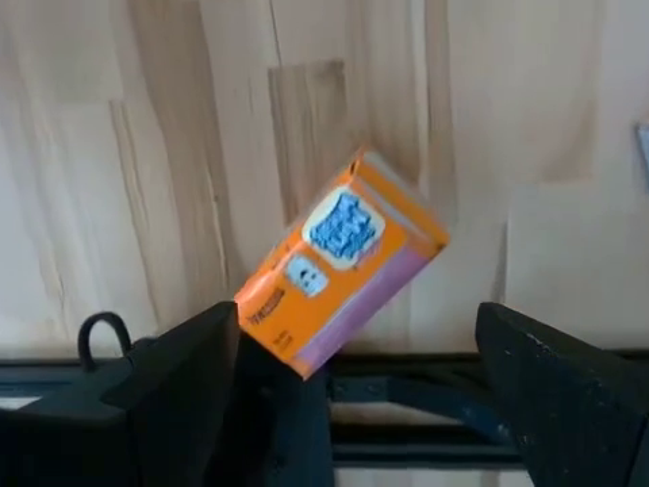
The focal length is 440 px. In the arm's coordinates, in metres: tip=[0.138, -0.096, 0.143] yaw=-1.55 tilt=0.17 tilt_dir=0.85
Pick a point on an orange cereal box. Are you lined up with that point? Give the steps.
Orange cereal box: pixel (354, 249)
Spot straight below the gripper: (368, 282)
Offset right in the image ≈ -0.004 m
Offset up in the image ≈ 0.011 m
Image right, in the arm's axes = (cos(yaw), sin(yaw)) = (cos(-1.55), sin(-1.55)) = (0.021, -1.000)
Image up, in the arm's axes = (-sin(yaw), cos(yaw)) = (1.000, 0.021)
Move = offset right × image right + offset up × image up = -0.004 × (0.021, -1.000) + 0.011 × (1.000, 0.021) = (0.011, 0.004) m
Target = tip + move = (0.138, -0.096) + (0.011, 0.004) = (0.149, -0.092) m
Length of the move = √(0.011² + 0.004²) = 0.012 m
Lined up (within 0.02 m)? 0.012 < 0.02, so yes
